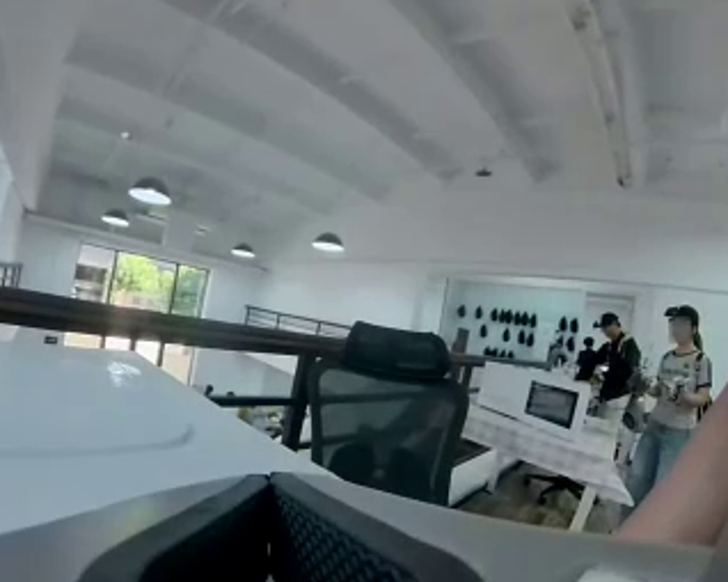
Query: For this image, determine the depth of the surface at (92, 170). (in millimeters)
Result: about 4547 mm
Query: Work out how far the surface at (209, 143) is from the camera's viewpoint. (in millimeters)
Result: about 4669 mm
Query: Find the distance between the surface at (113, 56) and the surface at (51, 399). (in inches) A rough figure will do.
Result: about 184 in
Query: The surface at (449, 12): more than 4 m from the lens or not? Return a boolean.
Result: false
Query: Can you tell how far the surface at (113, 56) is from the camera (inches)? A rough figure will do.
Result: about 112 in
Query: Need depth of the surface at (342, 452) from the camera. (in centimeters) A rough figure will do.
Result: about 103 cm
